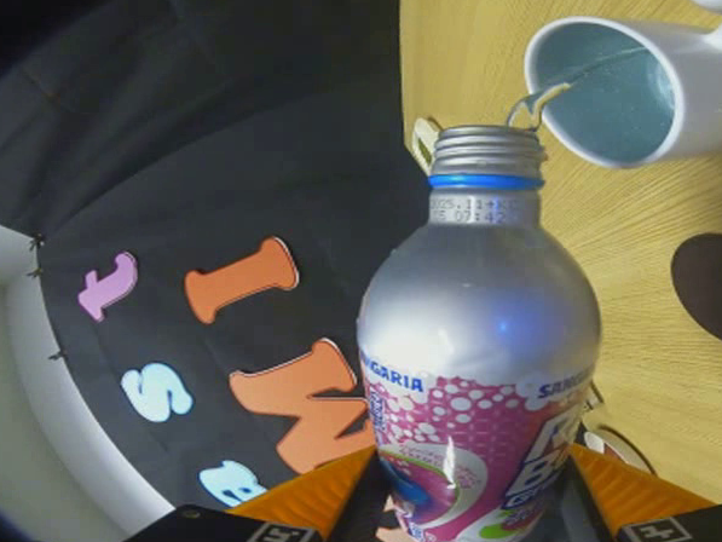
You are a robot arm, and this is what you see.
For the silver bottle near 478,345 versus the spot at pixel 570,168, closer to the camera is the silver bottle near 478,345.
For the spot at pixel 411,277 versus the spot at pixel 117,347, closer to the camera is the spot at pixel 411,277.
For the spot at pixel 445,340 versus the spot at pixel 165,370, closer to the camera is the spot at pixel 445,340.
For the spot at pixel 282,327 versus the spot at pixel 480,253, closer to the camera is the spot at pixel 480,253.
The distance of the spot at pixel 411,277 from the silver bottle near 478,345 is about 2 cm.
